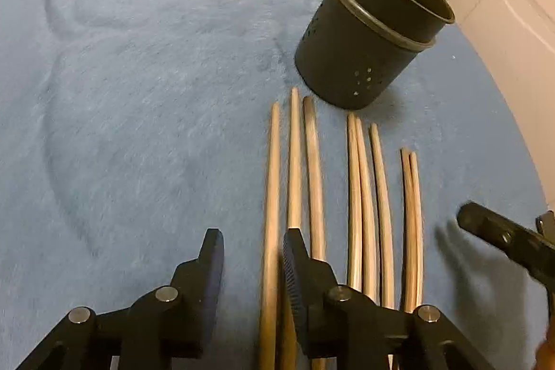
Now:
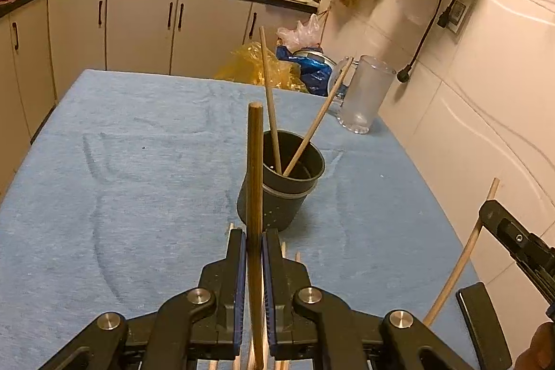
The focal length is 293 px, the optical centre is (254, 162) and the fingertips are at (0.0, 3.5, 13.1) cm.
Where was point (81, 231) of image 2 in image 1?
[22, 121]
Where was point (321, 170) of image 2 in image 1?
[449, 14]
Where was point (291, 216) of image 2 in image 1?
[382, 86]
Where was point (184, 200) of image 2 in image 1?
[205, 51]
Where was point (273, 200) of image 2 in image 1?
[377, 44]
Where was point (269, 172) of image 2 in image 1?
out of view
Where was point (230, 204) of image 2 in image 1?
[283, 58]
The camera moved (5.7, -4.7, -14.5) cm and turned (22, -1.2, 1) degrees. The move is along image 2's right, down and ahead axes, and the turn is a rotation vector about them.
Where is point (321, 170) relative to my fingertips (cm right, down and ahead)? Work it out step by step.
Same point in image 1: (449, 14)
Lens distortion: too large to triangulate
Depth ≈ 30.7 cm
Right of the camera ≈ 7.2 cm
Down from the camera ≈ 0.8 cm
From the fingertips = (right, down, depth) - fingertips = (7.2, 0.8, 30.7) - (0.0, 3.5, 13.1) = (7.2, -2.7, 17.6) cm
Is that point where the fingertips would close? no
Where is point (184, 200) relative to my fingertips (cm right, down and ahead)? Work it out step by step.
Same point in image 1: (205, 51)
Lens distortion: too large to triangulate
Depth ≈ 35.8 cm
Right of the camera ≈ -8.8 cm
Down from the camera ≈ 4.7 cm
From the fingertips = (right, down, depth) - fingertips = (-8.8, 4.7, 35.8) - (0.0, 3.5, 13.1) = (-8.8, 1.2, 22.7) cm
Is that point where the fingertips would close? no
